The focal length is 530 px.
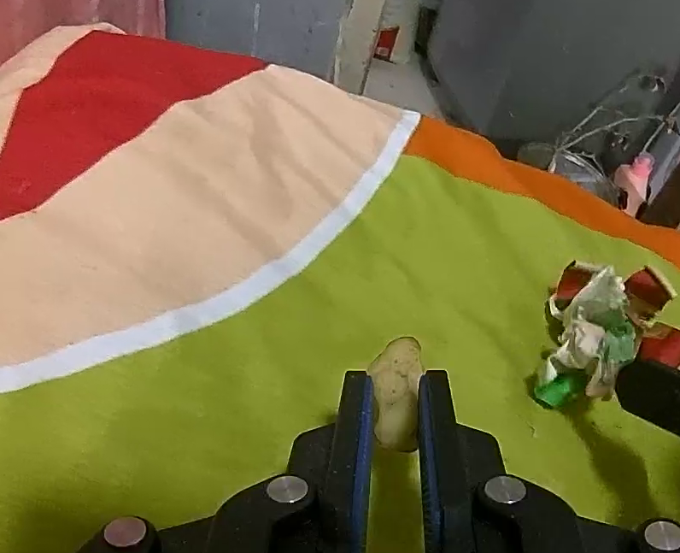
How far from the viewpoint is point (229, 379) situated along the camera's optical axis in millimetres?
132

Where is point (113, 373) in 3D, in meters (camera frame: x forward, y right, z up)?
(0.115, -0.054, -0.023)

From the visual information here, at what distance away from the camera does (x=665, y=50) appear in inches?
35.84

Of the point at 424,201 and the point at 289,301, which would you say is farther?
the point at 424,201

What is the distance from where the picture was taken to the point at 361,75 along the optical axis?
618 millimetres

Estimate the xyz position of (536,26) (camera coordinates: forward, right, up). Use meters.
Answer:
(0.889, 0.376, 0.489)

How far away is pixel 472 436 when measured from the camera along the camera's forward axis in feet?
0.314

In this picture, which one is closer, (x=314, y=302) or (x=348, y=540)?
(x=348, y=540)

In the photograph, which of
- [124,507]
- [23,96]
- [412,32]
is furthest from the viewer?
[412,32]

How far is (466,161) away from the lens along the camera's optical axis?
0.239m

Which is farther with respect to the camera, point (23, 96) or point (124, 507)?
point (23, 96)

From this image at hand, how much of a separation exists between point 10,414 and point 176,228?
7.4 cm

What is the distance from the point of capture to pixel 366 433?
0.318 feet

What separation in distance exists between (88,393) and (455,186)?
171 millimetres

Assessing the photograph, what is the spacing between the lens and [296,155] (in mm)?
200

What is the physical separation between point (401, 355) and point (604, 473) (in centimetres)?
9.2

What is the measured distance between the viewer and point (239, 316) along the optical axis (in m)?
0.146

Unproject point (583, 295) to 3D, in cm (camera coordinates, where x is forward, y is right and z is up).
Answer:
(17.5, 8.7, -0.7)

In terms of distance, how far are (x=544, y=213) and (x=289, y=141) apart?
12.4cm

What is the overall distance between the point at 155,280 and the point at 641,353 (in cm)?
16.1

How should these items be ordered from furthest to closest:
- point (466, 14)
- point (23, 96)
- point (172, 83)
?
point (466, 14), point (172, 83), point (23, 96)

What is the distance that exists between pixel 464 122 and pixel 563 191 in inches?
38.35

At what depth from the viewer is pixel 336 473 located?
0.084 meters
